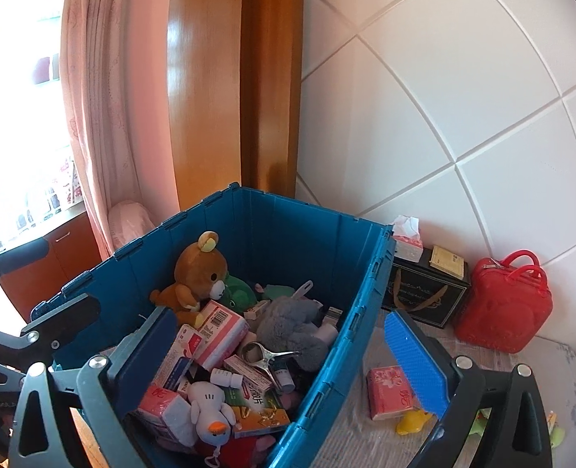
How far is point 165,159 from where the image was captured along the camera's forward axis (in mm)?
1067

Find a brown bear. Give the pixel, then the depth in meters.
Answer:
[197,275], 0.433 meters

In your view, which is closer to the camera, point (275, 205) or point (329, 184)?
point (275, 205)

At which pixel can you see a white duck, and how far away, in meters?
(209, 411), 0.276 meters

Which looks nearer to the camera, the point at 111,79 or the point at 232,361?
the point at 232,361

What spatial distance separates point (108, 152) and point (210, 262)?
1082 mm

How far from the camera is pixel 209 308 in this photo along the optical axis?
44.2cm

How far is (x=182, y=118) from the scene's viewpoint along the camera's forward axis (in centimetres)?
68.0

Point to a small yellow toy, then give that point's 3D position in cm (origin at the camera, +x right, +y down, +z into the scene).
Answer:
(413, 423), at (26.1, 38.4, 35.8)

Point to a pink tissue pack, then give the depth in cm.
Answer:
(390,392), 42.4 cm

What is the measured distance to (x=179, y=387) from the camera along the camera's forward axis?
1.056 ft

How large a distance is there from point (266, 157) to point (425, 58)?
20.21 inches

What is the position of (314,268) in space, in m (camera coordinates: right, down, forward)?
(0.067, 0.086, 0.624)

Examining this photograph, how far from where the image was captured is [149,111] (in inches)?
38.50

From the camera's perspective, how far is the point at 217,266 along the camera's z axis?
1.532 ft

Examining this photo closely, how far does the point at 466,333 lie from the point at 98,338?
86.8 centimetres

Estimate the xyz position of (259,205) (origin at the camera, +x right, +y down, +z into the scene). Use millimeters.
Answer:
(-71, -73, 631)

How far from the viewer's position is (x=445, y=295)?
0.56 m

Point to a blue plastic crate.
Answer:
[336, 349]

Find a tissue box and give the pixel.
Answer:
(407, 238)

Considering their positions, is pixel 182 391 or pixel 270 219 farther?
pixel 270 219

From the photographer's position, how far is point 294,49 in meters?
0.49

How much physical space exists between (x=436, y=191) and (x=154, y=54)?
1.24m
